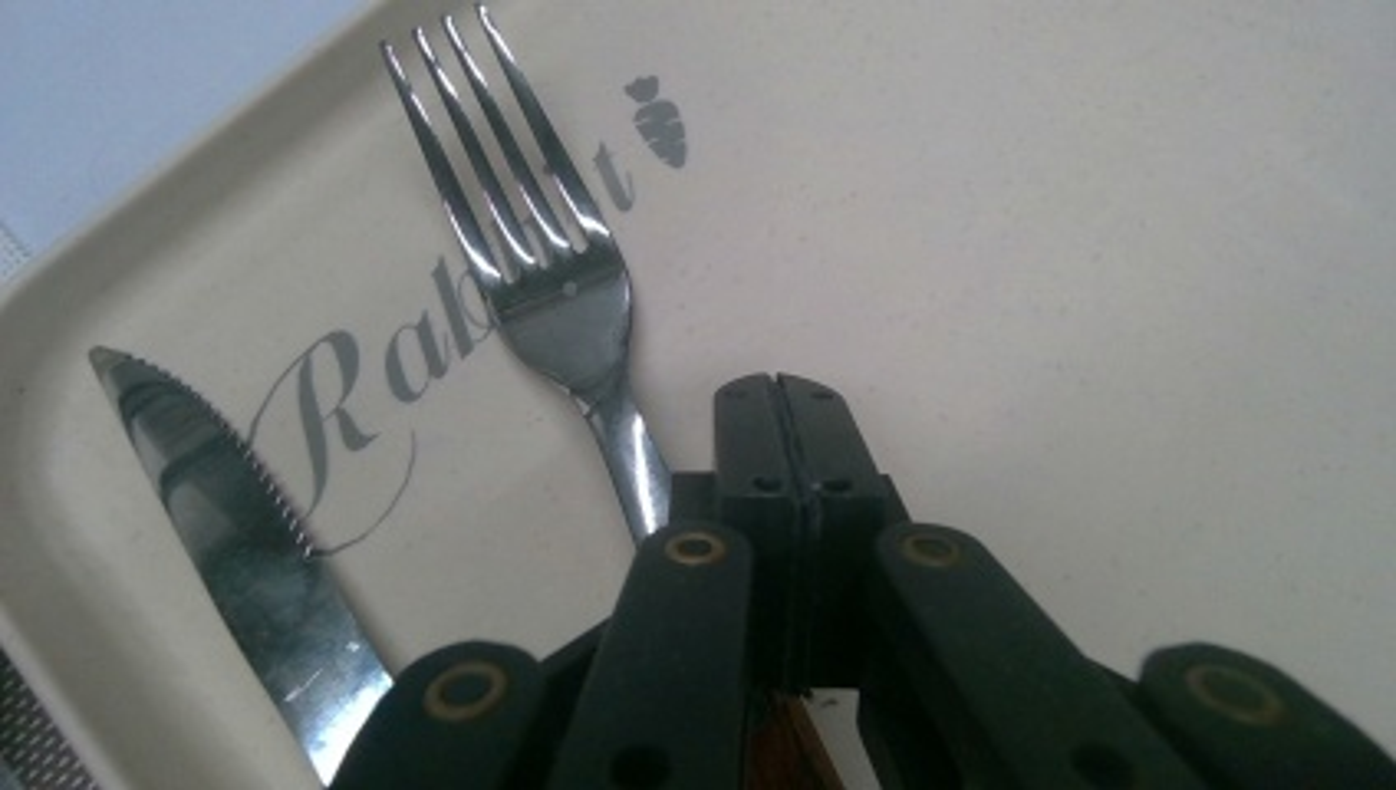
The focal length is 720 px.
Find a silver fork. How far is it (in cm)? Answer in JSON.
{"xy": [554, 288], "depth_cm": 12.2}
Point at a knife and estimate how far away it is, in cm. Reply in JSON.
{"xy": [265, 571], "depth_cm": 11.0}
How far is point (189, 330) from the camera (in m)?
0.12
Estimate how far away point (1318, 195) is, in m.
0.12
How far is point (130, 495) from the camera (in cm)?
11.7
